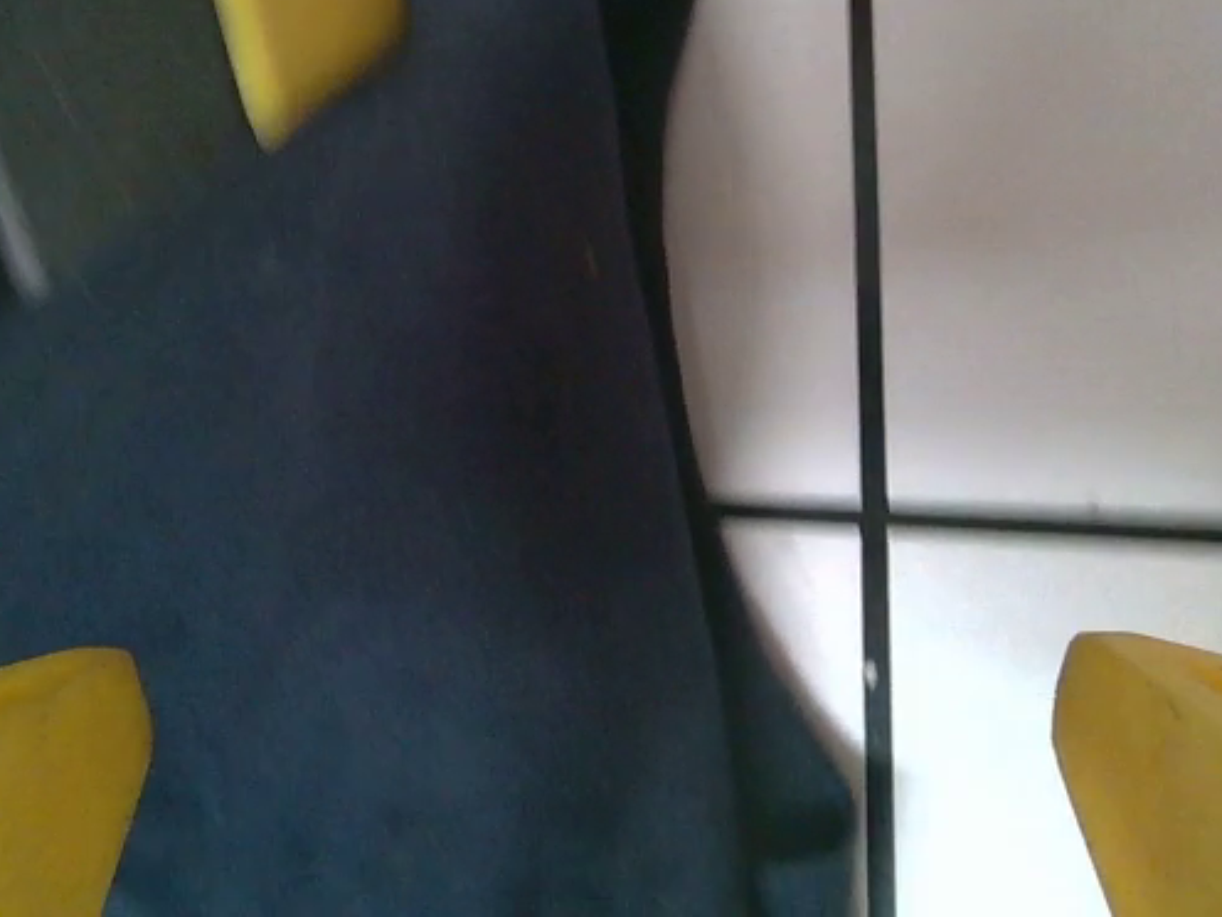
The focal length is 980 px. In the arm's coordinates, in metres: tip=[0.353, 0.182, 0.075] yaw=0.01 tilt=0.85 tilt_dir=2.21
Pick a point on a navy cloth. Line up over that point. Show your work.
Navy cloth: at (341, 449)
Spot straight below the gripper: (825, 630)
Gap right in the picture ~ -0.081 m
Gap up in the picture ~ 0.030 m
Picture right, in the arm's axes = (cos(yaw), sin(yaw)) = (cos(0.01), sin(0.01)) = (1.000, 0.010)
Picture up, in the arm's axes = (-sin(yaw), cos(yaw)) = (-0.010, 1.000)
Move = gap right * picture right + gap up * picture up = -0.081 * (1.000, 0.010) + 0.030 * (-0.010, 1.000) = (-0.081, 0.029) m
Target = tip + move = (0.353, 0.182) + (-0.081, 0.029) = (0.272, 0.211) m
Distance to move = sqrt((-0.081)**2 + 0.029**2) = 0.086 m
Lined up to begin with (within 0.02 m)? 0.086 >= 0.02, so no
